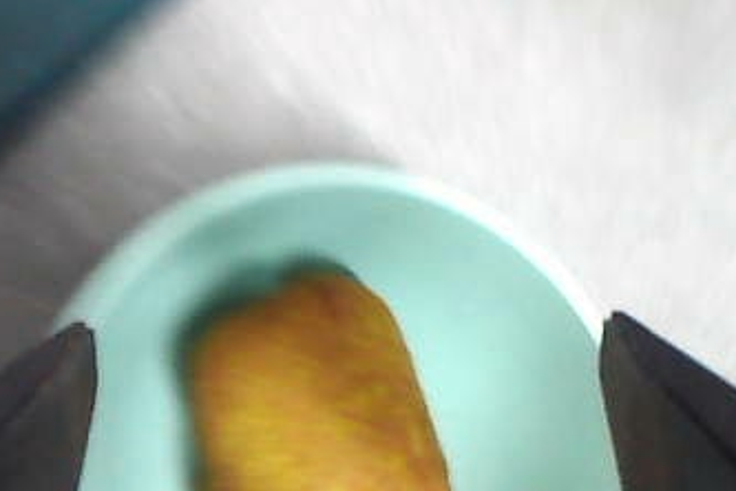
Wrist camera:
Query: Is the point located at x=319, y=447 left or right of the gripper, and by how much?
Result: left: 0.8 centimetres
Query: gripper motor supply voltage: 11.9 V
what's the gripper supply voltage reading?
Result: The gripper motor supply reads 11.9 V.
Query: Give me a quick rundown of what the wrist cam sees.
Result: A yellow-brown, oblong item sits in a round, pale teal dish on a light grey-white surface. Dark gripper fingers show at the left and right edges, and there's a dark teal area in the top left corner. The image is fairly blurry.
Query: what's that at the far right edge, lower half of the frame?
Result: It's one of the gripper's dark fingers.
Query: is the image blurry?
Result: Yes, it's noticeably blurred.
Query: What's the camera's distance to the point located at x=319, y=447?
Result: 19.9 centimetres
